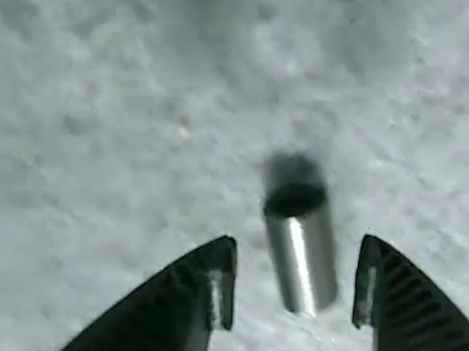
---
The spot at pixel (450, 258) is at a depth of 17.5 cm.
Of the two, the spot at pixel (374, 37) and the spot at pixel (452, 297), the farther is the spot at pixel (452, 297).
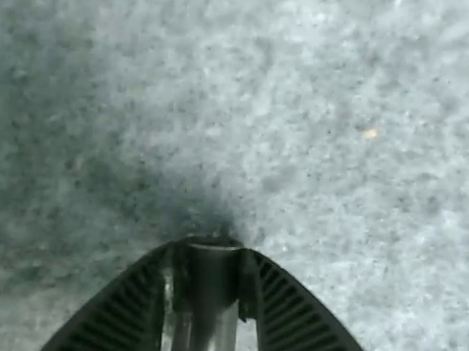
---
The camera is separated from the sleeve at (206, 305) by 10.9 cm.
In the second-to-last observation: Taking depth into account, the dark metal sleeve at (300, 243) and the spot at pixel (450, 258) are 5.0 cm apart.
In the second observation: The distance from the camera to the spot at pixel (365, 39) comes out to 12.2 cm.
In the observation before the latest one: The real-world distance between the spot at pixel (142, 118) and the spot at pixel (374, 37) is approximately 6.9 cm.
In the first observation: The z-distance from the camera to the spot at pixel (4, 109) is 17.3 cm.
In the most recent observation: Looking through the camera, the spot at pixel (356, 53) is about 12.3 cm away.
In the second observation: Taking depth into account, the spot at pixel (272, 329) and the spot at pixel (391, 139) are 6.4 cm apart.
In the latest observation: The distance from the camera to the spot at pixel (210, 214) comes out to 12.5 cm.
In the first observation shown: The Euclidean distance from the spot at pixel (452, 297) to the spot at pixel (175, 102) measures 10.7 cm.
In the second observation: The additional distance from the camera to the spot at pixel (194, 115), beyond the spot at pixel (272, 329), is 2.8 cm.
